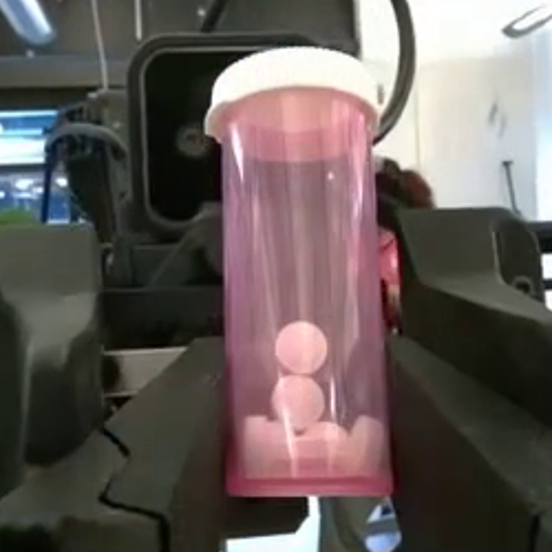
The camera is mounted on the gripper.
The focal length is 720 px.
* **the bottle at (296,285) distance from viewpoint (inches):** 3.8
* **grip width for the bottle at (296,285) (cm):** 2.1
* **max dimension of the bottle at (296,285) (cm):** 6.2
